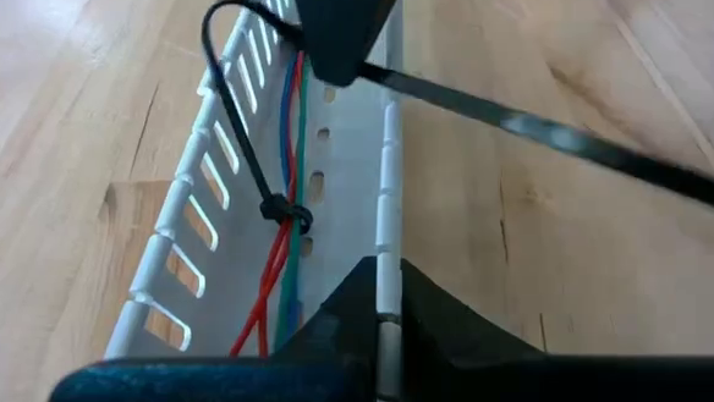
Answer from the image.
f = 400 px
Input: Please tell me the depth of the spot at 5,108 as seen from the camera.
(A) 6.3 inches (B) 9.4 inches
Output: (A) 6.3 inches
Input: Camera-to-white slotted duct at 197,201 range?
(A) 29.2 inches (B) 4.2 inches (C) 15.3 inches (D) 8.0 inches
Output: (B) 4.2 inches
Input: Of the spot at 422,211 and the spot at 164,1, which is a longer way from the camera?
(A) the spot at 164,1 (B) the spot at 422,211
Output: (A) the spot at 164,1
Input: Out of the spot at 604,253 and the spot at 26,332, which is closer in?
(A) the spot at 604,253 (B) the spot at 26,332
Output: (B) the spot at 26,332
Input: depth from camera for the spot at 504,201
(A) 8.8 inches (B) 5.6 inches
Output: (B) 5.6 inches
Input: Camera distance of the spot at 500,247?
(A) 8.5 inches (B) 5.2 inches
Output: (B) 5.2 inches
